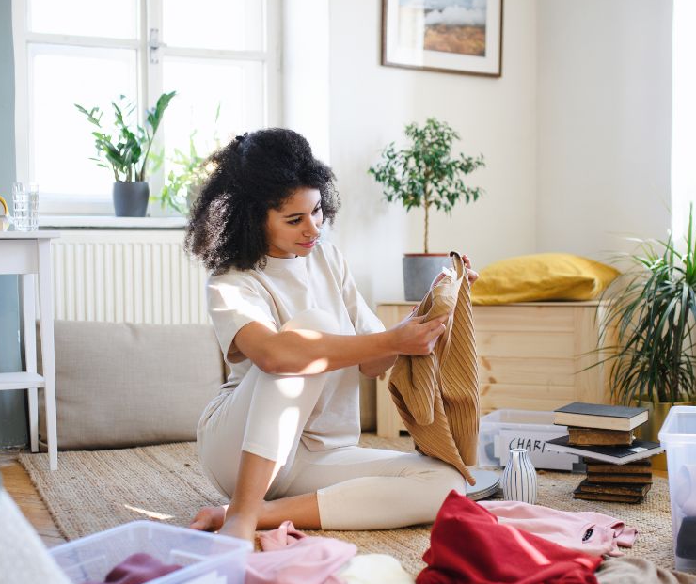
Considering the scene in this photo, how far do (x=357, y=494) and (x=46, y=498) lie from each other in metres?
0.92

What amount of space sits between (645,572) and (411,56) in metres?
2.53

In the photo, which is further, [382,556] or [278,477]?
[278,477]

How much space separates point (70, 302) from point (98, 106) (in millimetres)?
833

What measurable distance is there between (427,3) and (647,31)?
869 millimetres

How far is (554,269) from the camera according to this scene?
3.17 meters

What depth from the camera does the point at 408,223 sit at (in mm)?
3722

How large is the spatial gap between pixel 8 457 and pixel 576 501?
185cm

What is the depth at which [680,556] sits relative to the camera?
71.1 inches

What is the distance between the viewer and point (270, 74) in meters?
3.98

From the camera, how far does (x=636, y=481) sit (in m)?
2.37

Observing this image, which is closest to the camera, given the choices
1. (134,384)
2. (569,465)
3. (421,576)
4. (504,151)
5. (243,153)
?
(421,576)

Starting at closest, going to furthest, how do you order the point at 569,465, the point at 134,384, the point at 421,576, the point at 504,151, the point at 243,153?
the point at 421,576 → the point at 243,153 → the point at 569,465 → the point at 134,384 → the point at 504,151

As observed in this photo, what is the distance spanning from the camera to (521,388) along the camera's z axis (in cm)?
319

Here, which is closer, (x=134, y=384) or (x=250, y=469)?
(x=250, y=469)

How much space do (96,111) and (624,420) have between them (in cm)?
240

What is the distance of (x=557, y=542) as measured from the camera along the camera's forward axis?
1810mm

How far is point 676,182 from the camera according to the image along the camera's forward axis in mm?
3256

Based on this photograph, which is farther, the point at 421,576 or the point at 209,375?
the point at 209,375

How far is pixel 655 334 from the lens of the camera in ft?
9.41

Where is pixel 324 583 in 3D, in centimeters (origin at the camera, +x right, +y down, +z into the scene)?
(-4, 48, 151)

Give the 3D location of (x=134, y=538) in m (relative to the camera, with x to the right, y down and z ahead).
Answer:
(-0.37, 0.43, 1.59)

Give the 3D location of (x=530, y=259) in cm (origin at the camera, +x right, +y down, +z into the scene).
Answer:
(65, -12, 327)
